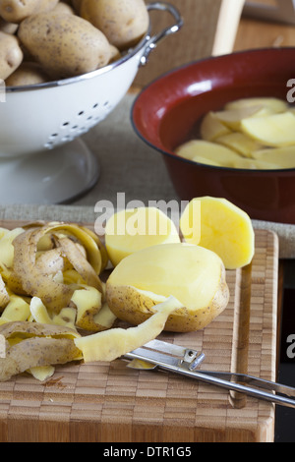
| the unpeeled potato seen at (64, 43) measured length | 86 millimetres |
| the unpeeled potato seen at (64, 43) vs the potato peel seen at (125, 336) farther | The unpeeled potato |
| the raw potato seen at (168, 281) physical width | 68 millimetres |
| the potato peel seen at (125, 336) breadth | 19 millimetres |
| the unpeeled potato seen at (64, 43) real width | 58 millimetres |
